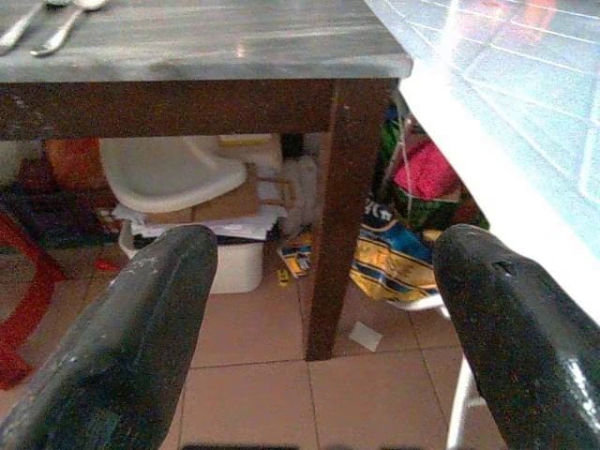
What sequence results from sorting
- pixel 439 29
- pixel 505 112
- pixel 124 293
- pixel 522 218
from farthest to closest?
pixel 439 29 > pixel 505 112 > pixel 522 218 > pixel 124 293

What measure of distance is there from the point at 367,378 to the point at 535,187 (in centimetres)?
74.1

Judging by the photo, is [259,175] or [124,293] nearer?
[124,293]

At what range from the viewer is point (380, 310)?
97.9 centimetres

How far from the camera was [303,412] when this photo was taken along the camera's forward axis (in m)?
0.81

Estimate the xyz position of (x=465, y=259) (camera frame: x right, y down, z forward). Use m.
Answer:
(0.037, 0.007, 0.086)

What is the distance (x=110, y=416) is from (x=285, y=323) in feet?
2.99

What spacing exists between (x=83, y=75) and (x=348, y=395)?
0.77 meters

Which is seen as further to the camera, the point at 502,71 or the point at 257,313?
the point at 257,313

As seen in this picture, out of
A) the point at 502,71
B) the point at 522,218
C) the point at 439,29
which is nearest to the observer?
the point at 522,218

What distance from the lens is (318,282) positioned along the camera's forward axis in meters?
0.64

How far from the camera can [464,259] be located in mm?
87

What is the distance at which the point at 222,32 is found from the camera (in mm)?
380

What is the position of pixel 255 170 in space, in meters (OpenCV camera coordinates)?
(-0.119, -0.140, 0.945)

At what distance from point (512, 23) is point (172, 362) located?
0.55 m

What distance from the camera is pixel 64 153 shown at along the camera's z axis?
0.89 meters

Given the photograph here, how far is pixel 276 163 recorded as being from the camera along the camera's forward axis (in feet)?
3.21

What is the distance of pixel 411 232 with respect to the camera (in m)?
0.84

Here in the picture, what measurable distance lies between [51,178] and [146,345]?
1.05m

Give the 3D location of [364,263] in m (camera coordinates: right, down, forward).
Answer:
(0.134, 0.082, 0.847)

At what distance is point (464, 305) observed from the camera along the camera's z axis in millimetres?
86

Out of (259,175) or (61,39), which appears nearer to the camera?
(61,39)

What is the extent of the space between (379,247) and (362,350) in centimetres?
26.0
